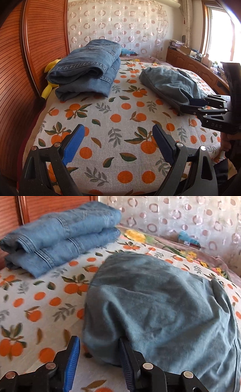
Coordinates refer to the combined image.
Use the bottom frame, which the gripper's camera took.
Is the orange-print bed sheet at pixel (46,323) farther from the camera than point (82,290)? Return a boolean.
False
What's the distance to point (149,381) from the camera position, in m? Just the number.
0.068
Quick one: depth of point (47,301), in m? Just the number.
0.210
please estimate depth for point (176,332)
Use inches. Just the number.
5.8
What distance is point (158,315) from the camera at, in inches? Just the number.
6.0
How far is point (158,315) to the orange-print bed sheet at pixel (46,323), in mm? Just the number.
148
